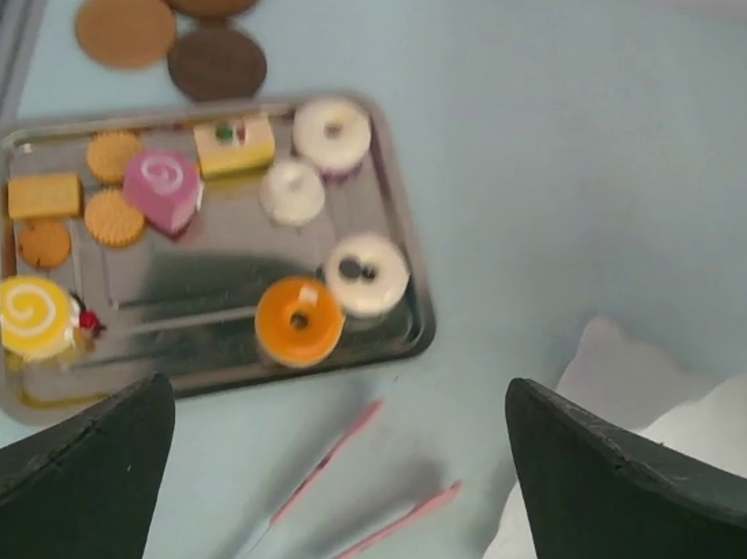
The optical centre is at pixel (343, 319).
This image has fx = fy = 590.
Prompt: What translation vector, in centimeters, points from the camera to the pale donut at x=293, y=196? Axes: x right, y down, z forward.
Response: [-4.3, -10.7, 50.9]

